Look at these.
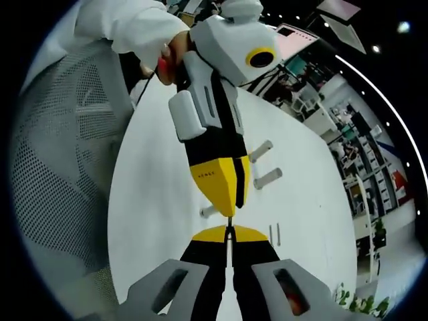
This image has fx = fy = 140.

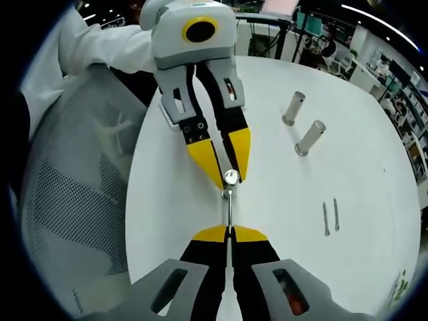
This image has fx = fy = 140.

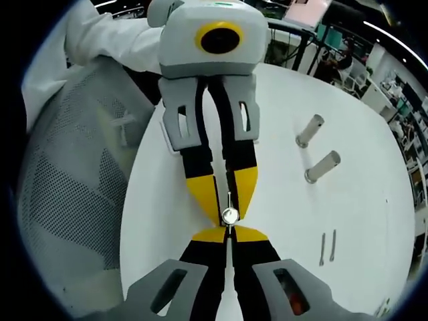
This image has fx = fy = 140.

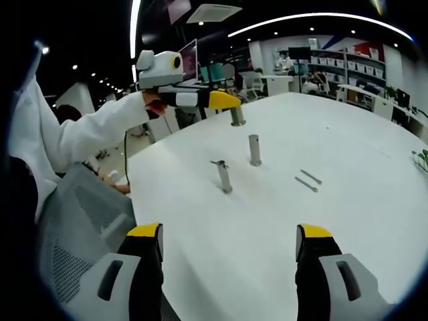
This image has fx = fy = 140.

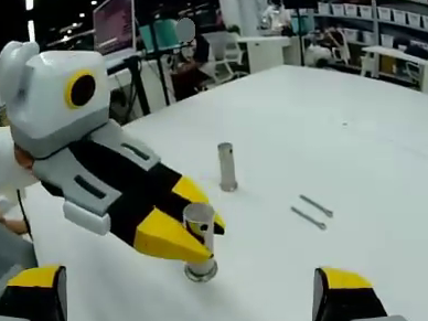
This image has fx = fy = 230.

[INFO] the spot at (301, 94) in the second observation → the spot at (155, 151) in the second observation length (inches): 10.0
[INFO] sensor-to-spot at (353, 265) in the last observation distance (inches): 7.5
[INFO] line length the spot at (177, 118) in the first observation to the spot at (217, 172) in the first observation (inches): 1.8
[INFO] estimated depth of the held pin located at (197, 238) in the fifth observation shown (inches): 5.5
